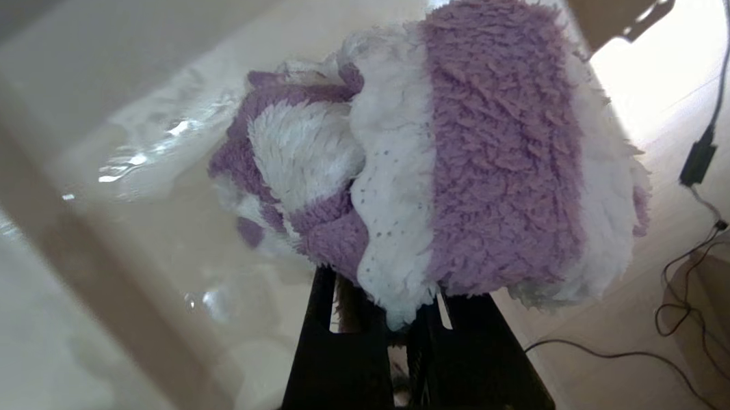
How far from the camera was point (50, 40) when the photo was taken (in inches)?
11.55

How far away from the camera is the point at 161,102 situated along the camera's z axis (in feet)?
1.007

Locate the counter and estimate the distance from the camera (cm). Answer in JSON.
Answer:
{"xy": [137, 189], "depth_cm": 31.8}

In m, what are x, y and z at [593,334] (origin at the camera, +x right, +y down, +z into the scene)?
(0.708, 0.402, 1.371)

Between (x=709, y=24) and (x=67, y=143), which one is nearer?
(x=67, y=143)

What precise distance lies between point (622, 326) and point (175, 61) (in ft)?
4.900

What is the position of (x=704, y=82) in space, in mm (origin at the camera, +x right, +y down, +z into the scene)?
(934, -338, 1232)

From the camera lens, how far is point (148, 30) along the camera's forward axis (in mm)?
297

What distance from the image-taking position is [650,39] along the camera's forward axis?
120.9cm

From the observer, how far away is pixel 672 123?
49.23 inches

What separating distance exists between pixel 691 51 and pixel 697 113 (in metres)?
0.169

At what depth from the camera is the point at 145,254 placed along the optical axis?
329 millimetres

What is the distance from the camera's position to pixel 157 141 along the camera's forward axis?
1.023 feet

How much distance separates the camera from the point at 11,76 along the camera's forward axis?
0.968 ft

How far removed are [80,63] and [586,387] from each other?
157.7cm

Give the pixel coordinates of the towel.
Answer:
(452, 169)

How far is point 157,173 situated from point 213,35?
0.107m

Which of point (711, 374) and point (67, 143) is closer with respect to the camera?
point (67, 143)
